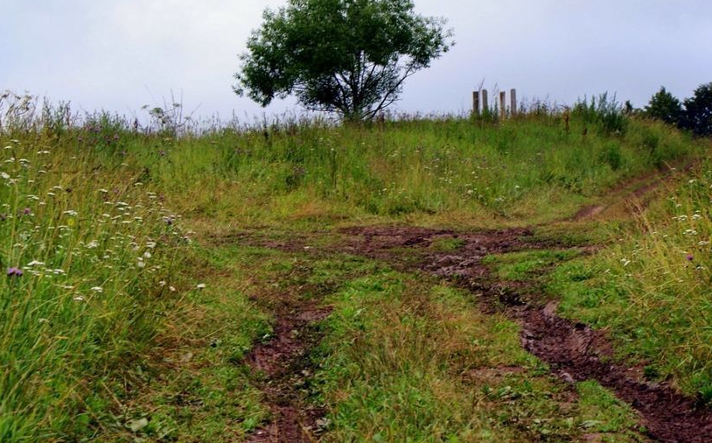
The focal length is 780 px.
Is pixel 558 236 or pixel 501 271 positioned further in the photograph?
pixel 558 236

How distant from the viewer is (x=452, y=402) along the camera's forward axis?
480cm

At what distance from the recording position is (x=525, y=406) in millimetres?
4960

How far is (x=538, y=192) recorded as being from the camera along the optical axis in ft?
56.0

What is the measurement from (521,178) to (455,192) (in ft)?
8.02

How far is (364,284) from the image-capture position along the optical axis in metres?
8.44

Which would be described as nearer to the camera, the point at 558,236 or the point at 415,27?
the point at 558,236

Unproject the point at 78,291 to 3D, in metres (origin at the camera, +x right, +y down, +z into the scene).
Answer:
(-1.85, 0.47, 5.34)

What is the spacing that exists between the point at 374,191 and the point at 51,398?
37.8 ft

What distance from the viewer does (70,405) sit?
4463 millimetres

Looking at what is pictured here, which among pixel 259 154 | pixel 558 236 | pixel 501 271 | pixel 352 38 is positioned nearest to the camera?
pixel 501 271

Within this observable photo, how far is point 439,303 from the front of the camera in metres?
7.59

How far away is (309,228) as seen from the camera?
1336 cm

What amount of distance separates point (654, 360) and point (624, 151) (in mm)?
16661

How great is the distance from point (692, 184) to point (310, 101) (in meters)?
31.8

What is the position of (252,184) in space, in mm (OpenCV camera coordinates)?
(-2004, -728, 15280)

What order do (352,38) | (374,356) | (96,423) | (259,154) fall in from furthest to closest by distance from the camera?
1. (352,38)
2. (259,154)
3. (374,356)
4. (96,423)

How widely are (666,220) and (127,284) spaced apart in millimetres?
5855

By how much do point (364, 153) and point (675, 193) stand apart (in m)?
8.27

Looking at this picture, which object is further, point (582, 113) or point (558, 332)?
point (582, 113)

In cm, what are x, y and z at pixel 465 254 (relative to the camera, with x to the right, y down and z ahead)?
(149, 44, 1062)

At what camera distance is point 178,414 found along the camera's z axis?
5010 millimetres

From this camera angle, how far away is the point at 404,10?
38.6 meters
